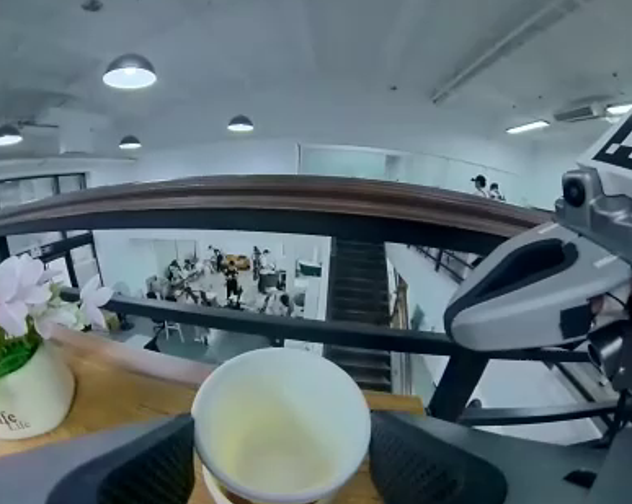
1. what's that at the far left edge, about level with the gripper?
It's a white pot with pale pink flowers and some green leaves.
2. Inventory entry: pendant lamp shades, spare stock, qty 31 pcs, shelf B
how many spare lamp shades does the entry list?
31 pcs
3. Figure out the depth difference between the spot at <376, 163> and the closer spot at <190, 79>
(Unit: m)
1.69 m
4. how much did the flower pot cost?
Can't tell the price of the pot from a photo.
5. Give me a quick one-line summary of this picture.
A gripper holds a white cup by a wooden ledge on an upper level, with a railing, stairs and a busy room of people and equipment below.
